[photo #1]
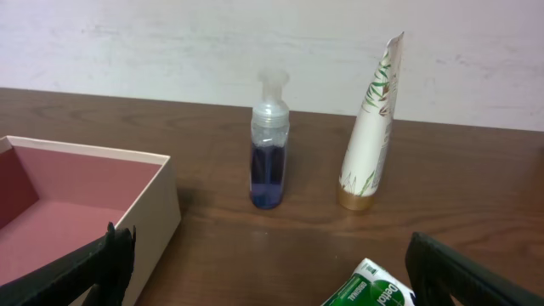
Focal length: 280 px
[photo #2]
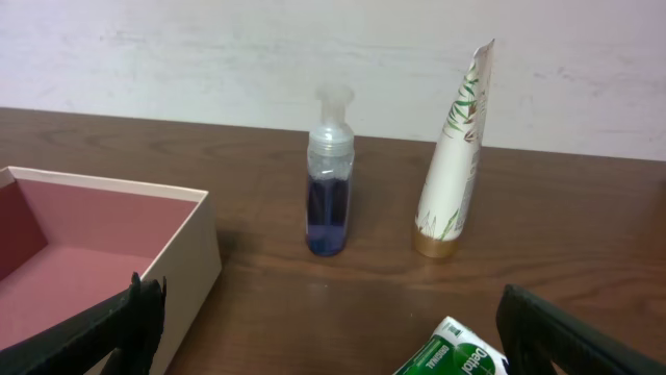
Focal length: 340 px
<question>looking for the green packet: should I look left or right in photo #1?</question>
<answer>Right</answer>
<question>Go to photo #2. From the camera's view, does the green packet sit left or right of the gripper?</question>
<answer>Right</answer>
